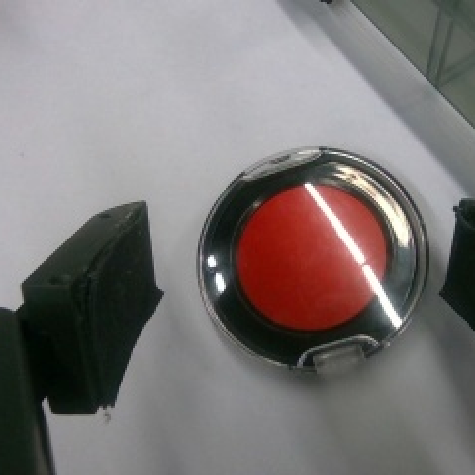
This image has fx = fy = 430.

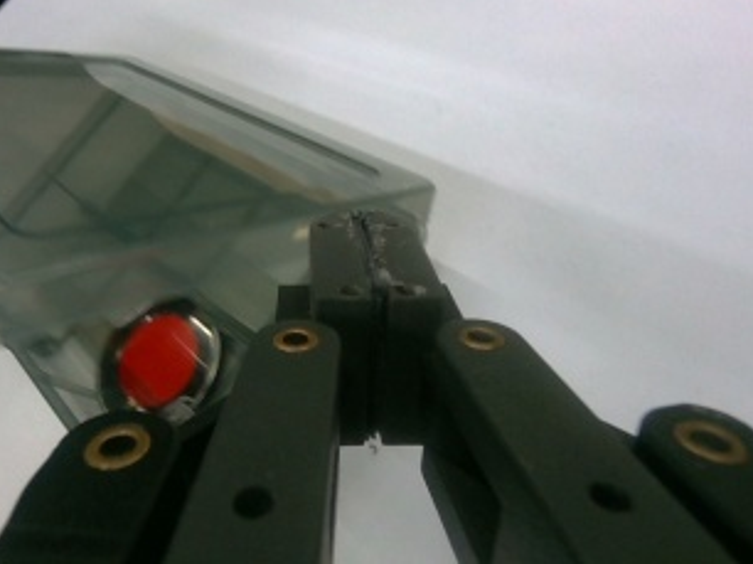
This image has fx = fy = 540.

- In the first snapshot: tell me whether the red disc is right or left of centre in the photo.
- right
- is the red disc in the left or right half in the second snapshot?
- left
